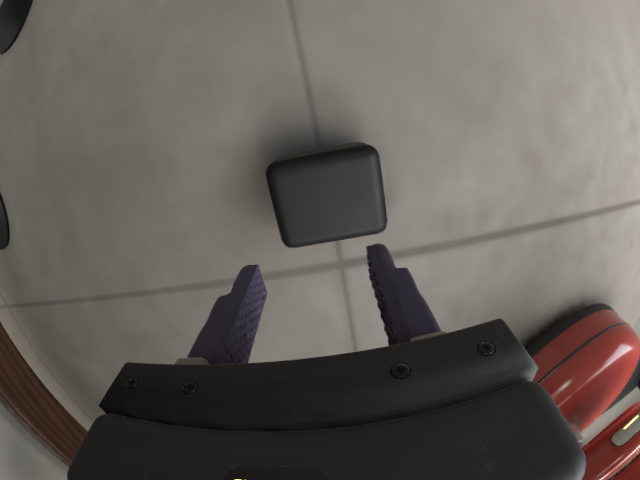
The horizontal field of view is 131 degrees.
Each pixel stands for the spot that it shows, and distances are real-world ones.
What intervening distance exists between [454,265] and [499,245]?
3.19 inches

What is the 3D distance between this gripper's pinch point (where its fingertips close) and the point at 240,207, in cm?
22.2

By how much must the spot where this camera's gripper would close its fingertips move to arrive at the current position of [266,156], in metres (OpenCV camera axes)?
(-0.061, -0.116, 0.166)

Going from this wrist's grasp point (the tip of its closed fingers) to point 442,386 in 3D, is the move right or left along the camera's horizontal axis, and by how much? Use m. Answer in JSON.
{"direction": "right", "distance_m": 0.028}

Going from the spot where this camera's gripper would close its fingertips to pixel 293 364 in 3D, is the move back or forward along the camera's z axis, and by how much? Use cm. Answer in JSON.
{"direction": "back", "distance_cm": 9.0}

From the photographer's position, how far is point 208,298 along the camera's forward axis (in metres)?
0.397

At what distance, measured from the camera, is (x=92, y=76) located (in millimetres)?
261

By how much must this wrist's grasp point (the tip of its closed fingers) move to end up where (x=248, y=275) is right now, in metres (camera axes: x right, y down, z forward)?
(-0.033, 0.001, -0.013)

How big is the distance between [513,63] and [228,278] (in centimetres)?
50.3

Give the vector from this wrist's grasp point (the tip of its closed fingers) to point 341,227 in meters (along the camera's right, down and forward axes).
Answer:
(0.024, -0.029, 0.116)

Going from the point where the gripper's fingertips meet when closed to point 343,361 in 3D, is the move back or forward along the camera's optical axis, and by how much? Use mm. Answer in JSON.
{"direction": "back", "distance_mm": 92}

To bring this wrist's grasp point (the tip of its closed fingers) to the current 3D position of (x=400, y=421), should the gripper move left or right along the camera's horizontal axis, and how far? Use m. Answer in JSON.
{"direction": "right", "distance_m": 0.018}

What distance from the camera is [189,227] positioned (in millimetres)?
353

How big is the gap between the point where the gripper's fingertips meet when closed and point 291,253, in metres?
0.218

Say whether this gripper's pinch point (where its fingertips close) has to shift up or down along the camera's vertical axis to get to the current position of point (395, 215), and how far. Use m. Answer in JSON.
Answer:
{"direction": "up", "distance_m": 0.048}

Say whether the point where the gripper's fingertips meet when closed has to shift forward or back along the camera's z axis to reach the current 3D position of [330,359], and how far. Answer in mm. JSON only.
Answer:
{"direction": "back", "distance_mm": 90}

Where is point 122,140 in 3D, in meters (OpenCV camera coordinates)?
(-0.273, -0.137, 0.302)

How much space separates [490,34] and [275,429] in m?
0.432

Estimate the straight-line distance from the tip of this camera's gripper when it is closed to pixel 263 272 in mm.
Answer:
241

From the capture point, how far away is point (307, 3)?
0.244 metres
